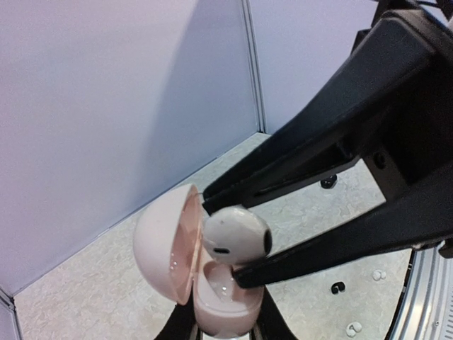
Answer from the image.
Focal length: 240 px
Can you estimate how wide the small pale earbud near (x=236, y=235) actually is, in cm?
It's about 1.6 centimetres across.
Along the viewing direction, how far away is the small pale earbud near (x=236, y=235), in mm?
Roughly 55 millimetres.
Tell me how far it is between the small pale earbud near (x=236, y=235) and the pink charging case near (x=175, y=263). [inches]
Somewhere around 0.8 inches.
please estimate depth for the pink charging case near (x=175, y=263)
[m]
It's about 0.060 metres away.
